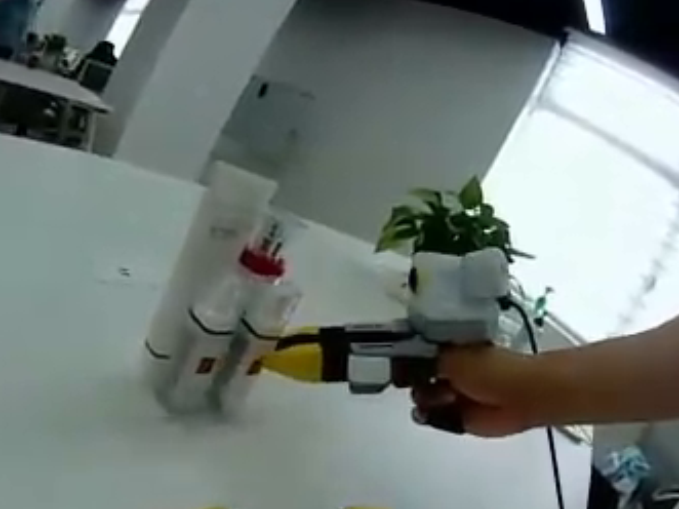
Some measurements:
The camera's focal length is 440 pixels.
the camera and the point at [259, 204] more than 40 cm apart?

No.

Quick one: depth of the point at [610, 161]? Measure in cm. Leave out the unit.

214.6

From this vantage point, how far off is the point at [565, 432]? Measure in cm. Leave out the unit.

85.6

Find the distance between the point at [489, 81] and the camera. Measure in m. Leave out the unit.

2.560

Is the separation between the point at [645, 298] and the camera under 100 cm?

No.

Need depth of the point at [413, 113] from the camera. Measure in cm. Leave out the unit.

279.8

